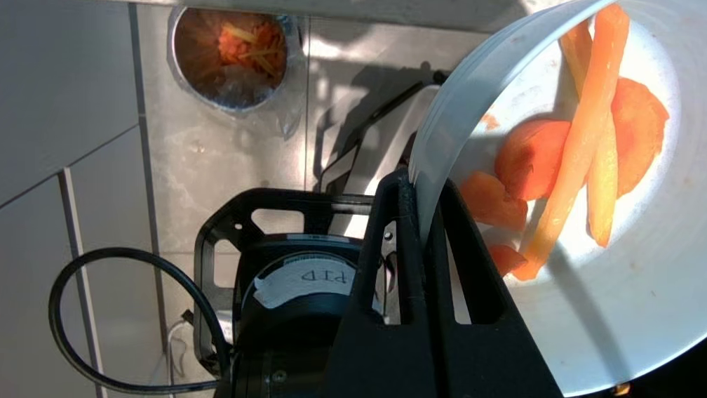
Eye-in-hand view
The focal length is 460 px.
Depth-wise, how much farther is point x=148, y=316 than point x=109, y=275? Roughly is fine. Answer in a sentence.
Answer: My estimate is 240 mm.
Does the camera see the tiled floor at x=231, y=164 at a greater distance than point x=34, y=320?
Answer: Yes
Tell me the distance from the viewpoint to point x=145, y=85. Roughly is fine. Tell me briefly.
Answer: 1044 mm.
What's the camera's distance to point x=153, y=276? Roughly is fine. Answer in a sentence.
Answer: Its depth is about 1133 mm.
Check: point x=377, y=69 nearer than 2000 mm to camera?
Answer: Yes
